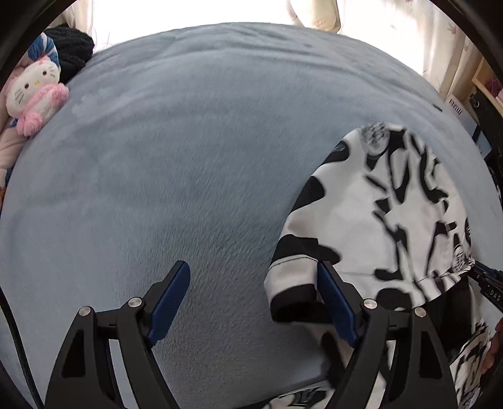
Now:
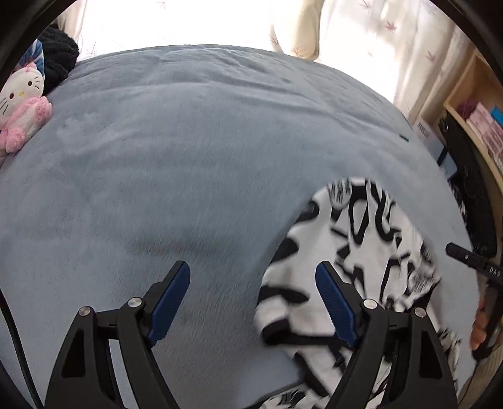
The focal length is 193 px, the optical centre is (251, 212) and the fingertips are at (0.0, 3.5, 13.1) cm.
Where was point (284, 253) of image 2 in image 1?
[307, 199]
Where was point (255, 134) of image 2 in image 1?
[274, 85]
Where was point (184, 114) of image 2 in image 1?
[197, 74]
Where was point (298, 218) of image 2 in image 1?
[325, 160]
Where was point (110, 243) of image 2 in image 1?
[111, 200]
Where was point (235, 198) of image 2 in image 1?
[250, 143]
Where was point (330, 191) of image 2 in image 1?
[363, 133]
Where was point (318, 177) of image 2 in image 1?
[347, 126]
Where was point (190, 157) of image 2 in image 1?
[201, 107]
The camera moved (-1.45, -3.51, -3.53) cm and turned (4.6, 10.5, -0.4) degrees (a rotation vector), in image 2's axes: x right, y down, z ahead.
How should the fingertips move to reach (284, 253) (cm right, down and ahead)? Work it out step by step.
In image 1: (307, 199)
Lens distortion: small
With the camera's turn undone = (307, 199) rotated by (-4.6, -10.5, 0.4) degrees = (270, 215)
Parallax in y = 215 - 253 = -38 px
Pixels from centre = 215 - 212 = 3 px
Depth = (focal length · move down - pixels from centre · move ahead) / parallax = (193 · (-3.51) - 3 · (-3.53)) / (-38) = (-677.43 - (-10.59)) / (-38) = -666.84 / (-38) = 17.5 cm
Right of the camera = (x - centre x) · depth / focal length = (284 - 251) · 17.5 / 193 = 3.0 cm
Down from the camera = (y - centre y) · depth / focal length = (253 - 212) · 17.5 / 193 = 3.7 cm
From the fingertips = (right, down, depth) - fingertips = (3.0, 3.7, 17.5) - (0.0, 3.5, 13.1) = (3.0, 0.2, 4.4) cm
Would closing now pinch that exact spot? no
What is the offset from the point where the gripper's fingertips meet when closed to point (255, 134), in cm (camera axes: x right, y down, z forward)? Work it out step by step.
In image 1: (274, 85)
Lens distortion: too large to triangulate
Depth ≈ 26.4 cm
Right of the camera ≈ 0.6 cm
Down from the camera ≈ -11.4 cm
From the fingertips = (right, down, depth) - fingertips = (0.6, -11.4, 26.4) - (0.0, 3.5, 13.1) = (0.6, -14.9, 13.3) cm
Would closing now pinch that exact spot? no
